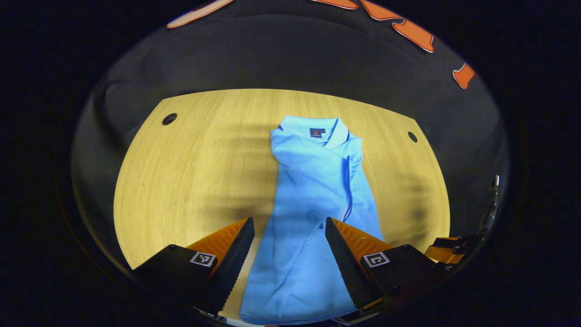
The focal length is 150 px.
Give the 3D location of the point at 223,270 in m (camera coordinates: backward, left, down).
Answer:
(-0.061, 0.041, 0.072)

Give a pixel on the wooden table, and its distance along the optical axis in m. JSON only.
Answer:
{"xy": [190, 172], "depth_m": 0.263}

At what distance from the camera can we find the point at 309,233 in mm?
231

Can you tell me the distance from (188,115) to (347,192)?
0.49m

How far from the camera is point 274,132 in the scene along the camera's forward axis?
323 mm

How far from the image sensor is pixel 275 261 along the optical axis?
0.663 feet

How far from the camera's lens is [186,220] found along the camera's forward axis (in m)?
0.21

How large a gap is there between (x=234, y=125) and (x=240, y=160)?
0.389ft

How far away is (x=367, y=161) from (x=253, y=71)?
1.348 ft

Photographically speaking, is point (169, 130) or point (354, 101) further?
point (354, 101)

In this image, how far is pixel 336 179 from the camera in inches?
11.04

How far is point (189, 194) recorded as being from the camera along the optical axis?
241 mm

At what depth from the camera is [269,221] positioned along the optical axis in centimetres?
24.0

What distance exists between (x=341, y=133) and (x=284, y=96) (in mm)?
232

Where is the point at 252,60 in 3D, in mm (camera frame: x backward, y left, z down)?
(-272, 100, -321)

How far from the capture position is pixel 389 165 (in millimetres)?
327

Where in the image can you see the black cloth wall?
[290,54]

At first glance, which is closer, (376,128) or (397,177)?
(397,177)
